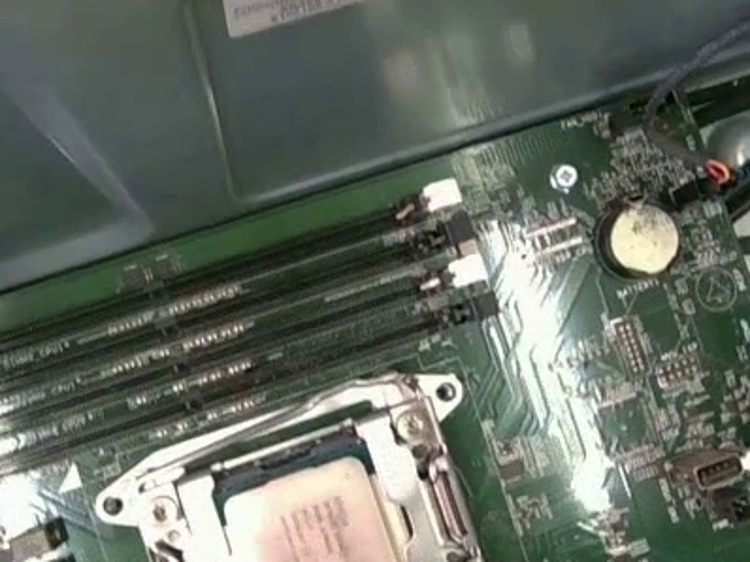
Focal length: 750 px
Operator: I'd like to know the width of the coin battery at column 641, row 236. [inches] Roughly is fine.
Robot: 1 in.
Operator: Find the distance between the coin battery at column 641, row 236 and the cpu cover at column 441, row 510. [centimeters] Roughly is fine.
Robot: 9 cm.
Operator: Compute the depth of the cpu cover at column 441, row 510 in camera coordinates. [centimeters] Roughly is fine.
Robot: 20 cm.
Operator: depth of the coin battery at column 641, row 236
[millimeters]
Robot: 206 mm.
